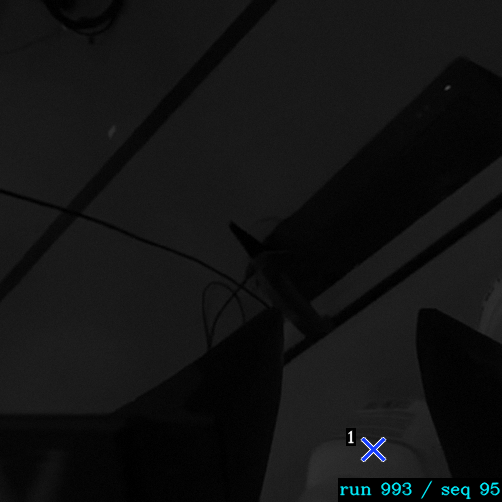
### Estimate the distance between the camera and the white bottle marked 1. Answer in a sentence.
Relative to the camera, the white bottle marked 1 sits at a depth of 13.4 centimeters.

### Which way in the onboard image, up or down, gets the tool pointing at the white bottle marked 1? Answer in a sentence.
Judging by the wrist camera, the tool tip reaches alignment with the white bottle marked 1 by moving down.

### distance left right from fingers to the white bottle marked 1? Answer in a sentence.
The lateral shift required before the jaws line up with the white bottle marked 1 is 0.7 centimeters right.

